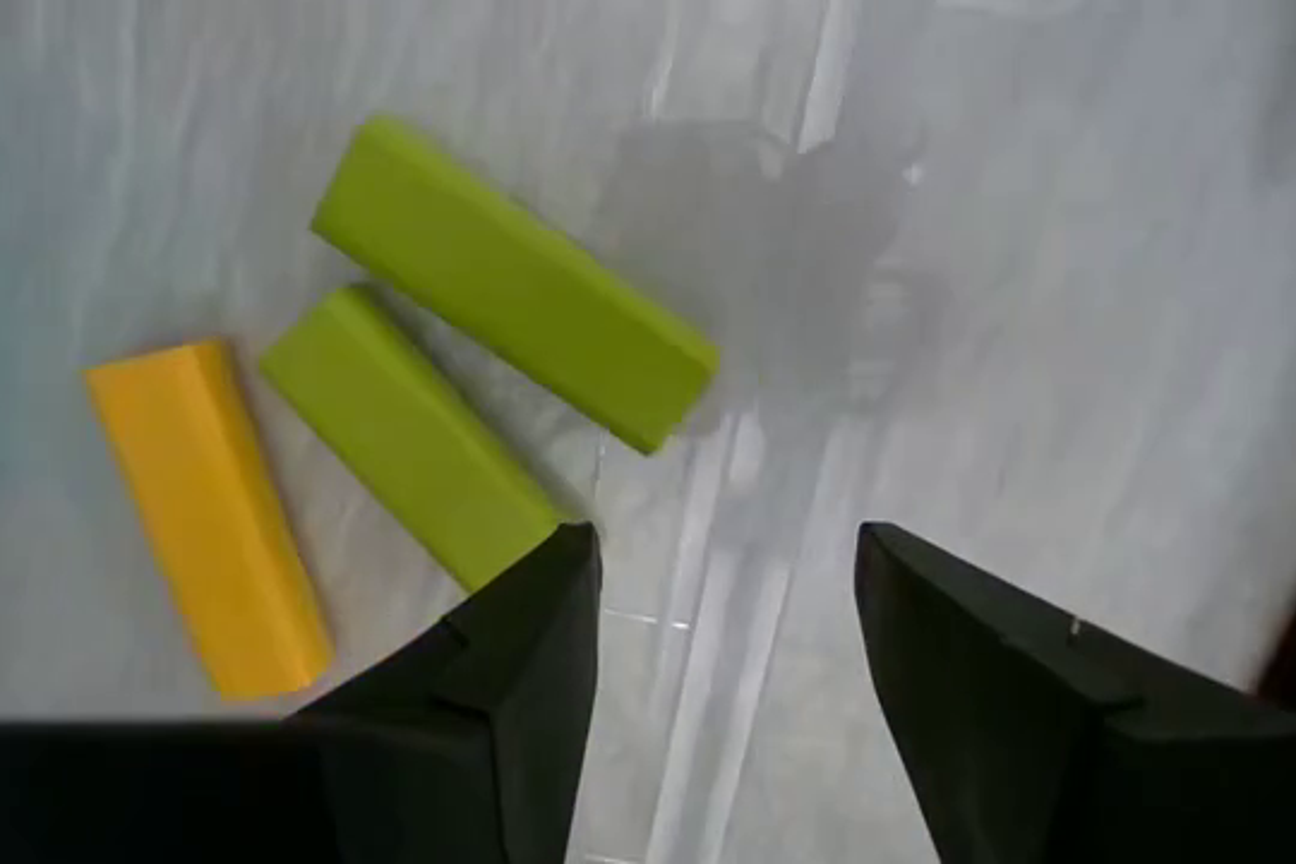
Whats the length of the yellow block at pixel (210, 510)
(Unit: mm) 79
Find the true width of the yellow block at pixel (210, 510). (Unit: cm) 2.7
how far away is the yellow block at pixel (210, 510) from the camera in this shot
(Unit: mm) 160
